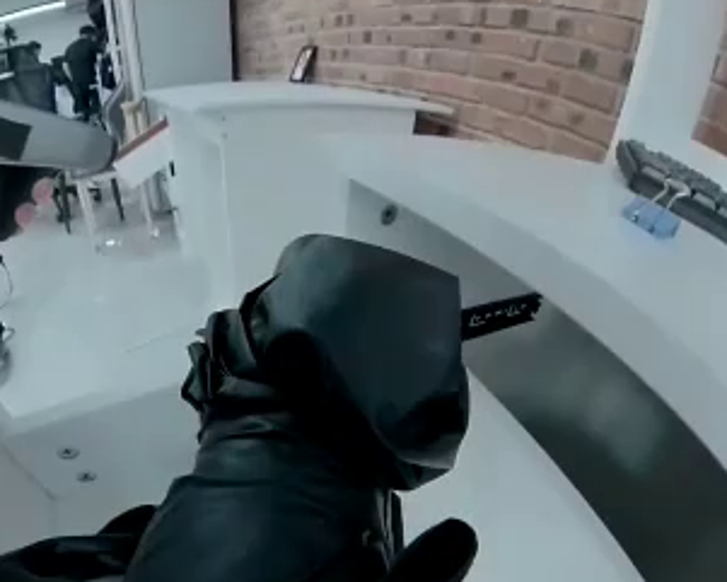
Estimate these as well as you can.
If I'm looking through this camera, how far away is the umbrella at (317, 421)?
The depth is 0.09 m.
Please tell me the depth of the spot at pixel (61, 385) as seen from the camera.
About 0.92 m from the camera.
Am I right that the spot at pixel (155, 119) is closer to the camera than the spot at pixel (438, 341), or not? (yes/no)
No.
